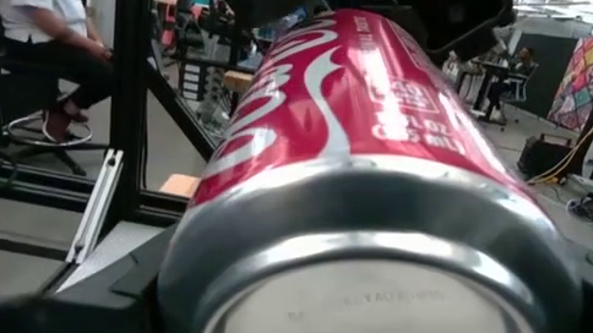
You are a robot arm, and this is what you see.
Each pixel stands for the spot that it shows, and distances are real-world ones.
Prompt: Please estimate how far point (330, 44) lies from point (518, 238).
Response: 6.9 centimeters

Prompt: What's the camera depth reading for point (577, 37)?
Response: 384.1 centimeters

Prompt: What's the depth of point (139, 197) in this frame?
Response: 58.1 centimeters

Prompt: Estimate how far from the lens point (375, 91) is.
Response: 7.8 centimeters

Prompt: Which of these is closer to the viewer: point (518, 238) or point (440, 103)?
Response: point (518, 238)

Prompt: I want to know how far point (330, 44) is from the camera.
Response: 10.5 centimeters

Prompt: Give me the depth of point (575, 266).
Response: 5.9 centimeters

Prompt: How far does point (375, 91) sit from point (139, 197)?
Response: 56.3 centimeters

